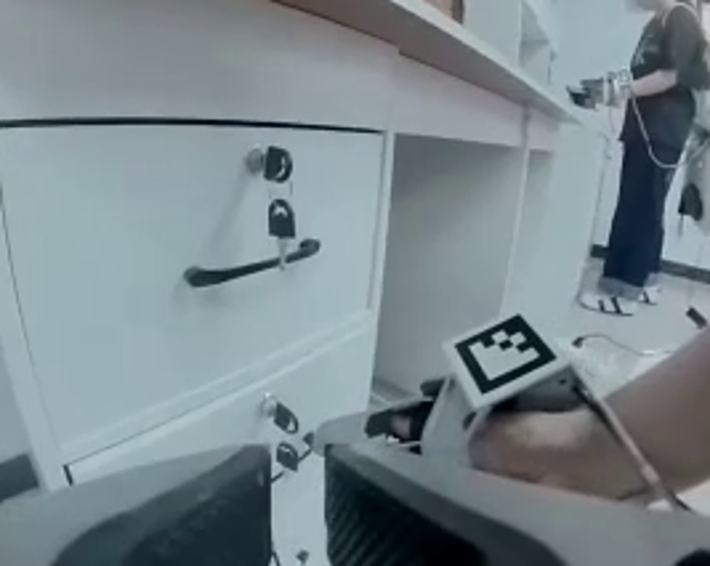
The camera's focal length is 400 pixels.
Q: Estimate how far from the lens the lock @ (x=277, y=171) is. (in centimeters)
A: 22.5 cm
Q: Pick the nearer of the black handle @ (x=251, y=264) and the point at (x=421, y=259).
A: the black handle @ (x=251, y=264)
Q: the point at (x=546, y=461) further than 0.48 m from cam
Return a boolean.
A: false
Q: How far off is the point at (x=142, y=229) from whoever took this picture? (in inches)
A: 7.4 in
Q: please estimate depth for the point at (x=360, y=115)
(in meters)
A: 0.306 m
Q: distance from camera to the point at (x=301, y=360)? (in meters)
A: 0.327 m
